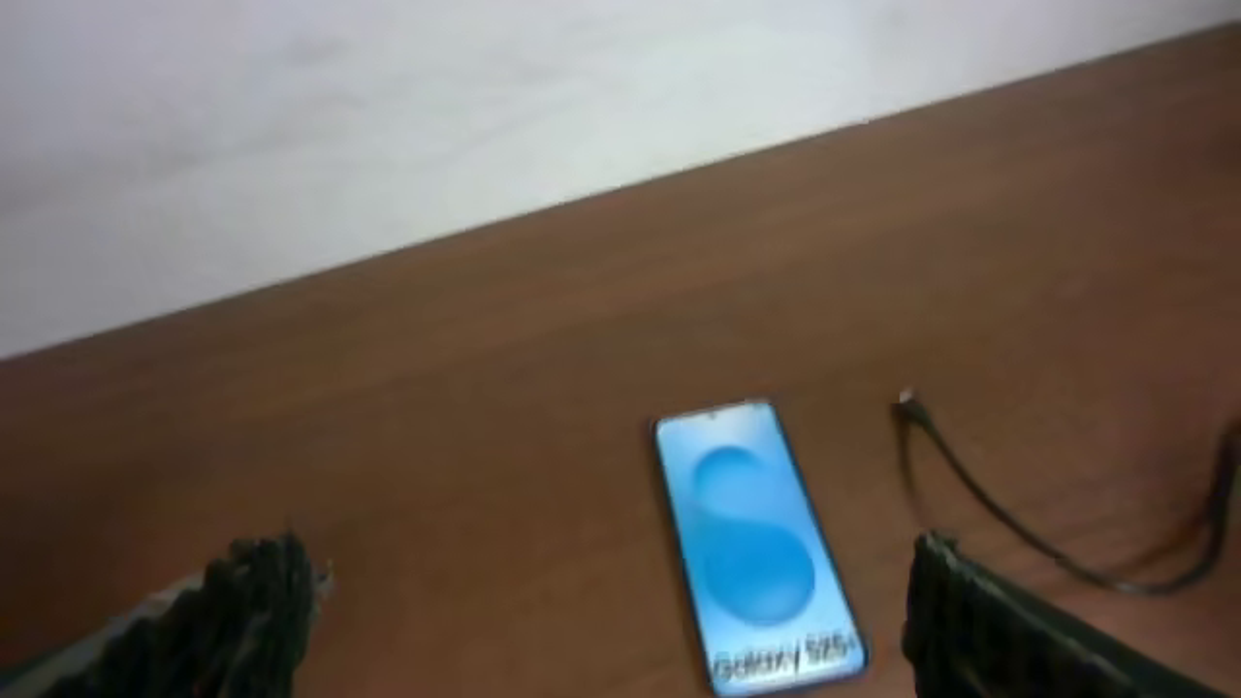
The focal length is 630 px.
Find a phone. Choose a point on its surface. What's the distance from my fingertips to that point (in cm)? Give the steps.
Where the fingertips would meet: at (615, 573), depth ≈ 9.5 cm
Phone: at (778, 627), depth ≈ 30.6 cm
Forward = object depth - fingertip depth = 30.6 - 9.5 = 21.1 cm
Right of the fingertips ≈ 7.7 cm
Down from the fingertips ≈ 10.1 cm
Total distance = sqrt(forward^2 + right^2 + down^2) = sqrt(21.1^2 + 7.7^2 + 10.1^2) = 24.6 cm
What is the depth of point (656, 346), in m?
0.442
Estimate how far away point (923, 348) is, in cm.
41.6
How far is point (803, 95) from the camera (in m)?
0.557
